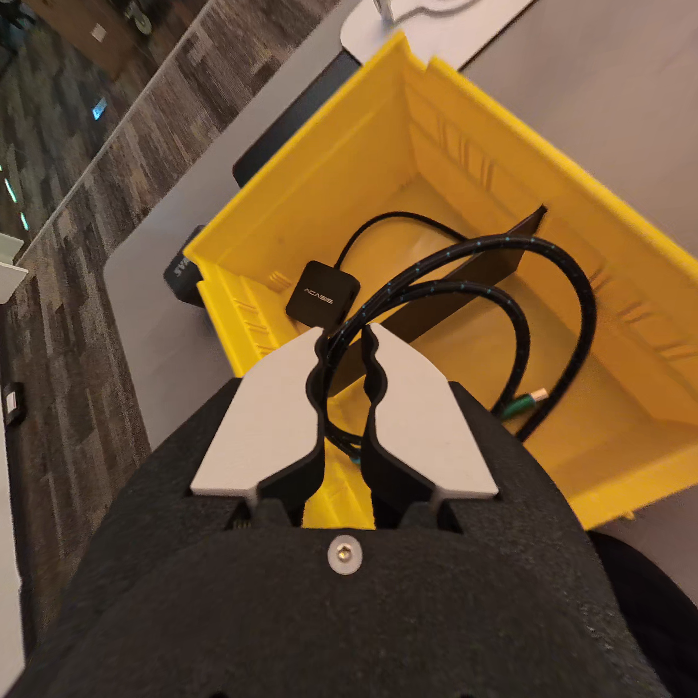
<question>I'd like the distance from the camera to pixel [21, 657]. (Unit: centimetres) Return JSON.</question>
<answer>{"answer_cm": 149}</answer>
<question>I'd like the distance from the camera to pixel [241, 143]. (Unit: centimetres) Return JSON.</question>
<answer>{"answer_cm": 38}</answer>
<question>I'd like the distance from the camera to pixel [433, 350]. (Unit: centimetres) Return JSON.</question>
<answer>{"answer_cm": 24}</answer>
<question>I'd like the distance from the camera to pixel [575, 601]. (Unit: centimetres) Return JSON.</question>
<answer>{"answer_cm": 5}</answer>
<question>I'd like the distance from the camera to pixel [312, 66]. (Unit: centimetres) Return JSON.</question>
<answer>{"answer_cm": 35}</answer>
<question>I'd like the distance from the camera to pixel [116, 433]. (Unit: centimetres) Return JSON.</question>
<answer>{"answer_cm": 154}</answer>
